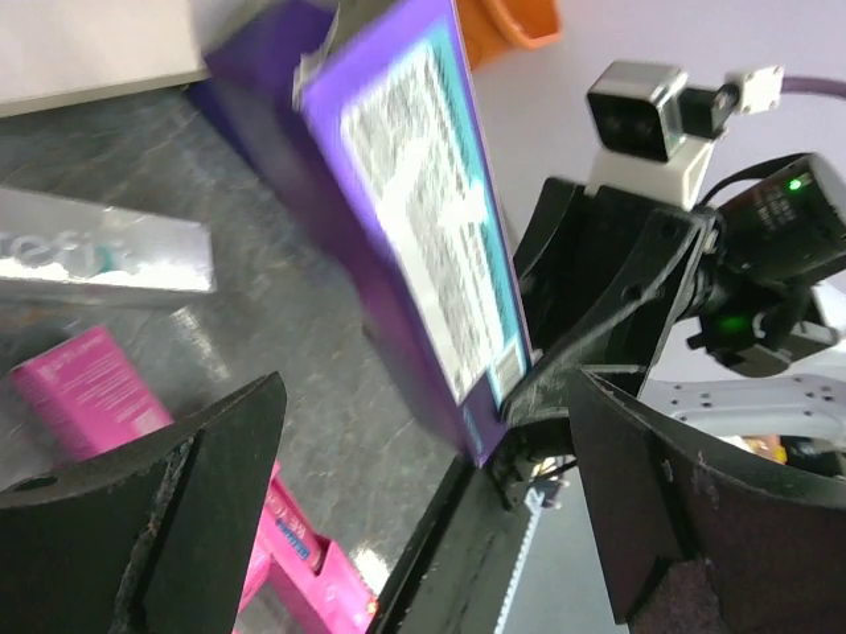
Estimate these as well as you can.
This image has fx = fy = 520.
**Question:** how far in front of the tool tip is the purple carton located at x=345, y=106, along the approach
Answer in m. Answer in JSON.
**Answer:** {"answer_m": 0.022}

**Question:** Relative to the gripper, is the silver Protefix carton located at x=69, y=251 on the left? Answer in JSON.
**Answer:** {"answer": true}

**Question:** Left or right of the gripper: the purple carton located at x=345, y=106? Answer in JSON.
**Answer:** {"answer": "left"}

